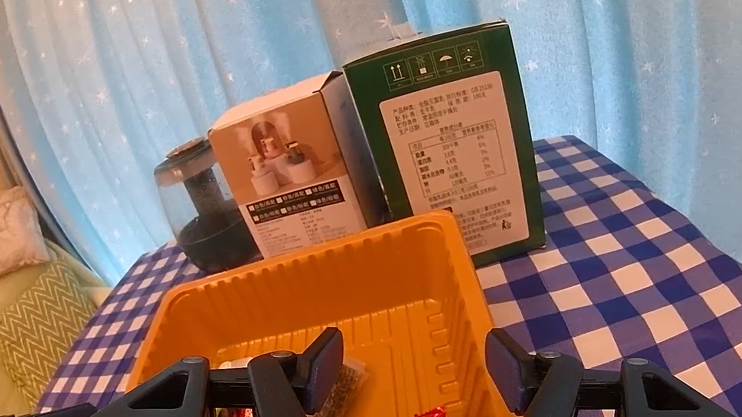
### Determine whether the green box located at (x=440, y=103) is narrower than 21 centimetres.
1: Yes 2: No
1

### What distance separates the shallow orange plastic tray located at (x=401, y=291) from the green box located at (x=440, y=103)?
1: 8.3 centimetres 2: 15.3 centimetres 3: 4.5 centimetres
2

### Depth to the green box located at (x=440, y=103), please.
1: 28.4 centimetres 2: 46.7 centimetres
1

